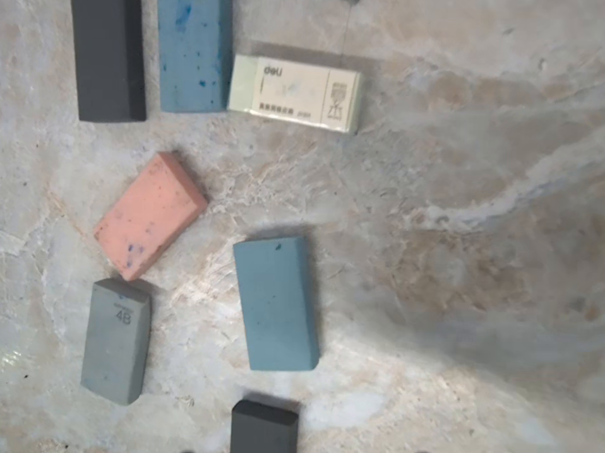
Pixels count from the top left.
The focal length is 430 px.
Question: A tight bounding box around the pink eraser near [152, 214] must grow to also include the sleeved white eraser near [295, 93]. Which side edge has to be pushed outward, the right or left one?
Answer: Right.

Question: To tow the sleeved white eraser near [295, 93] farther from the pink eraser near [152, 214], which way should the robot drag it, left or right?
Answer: Right.

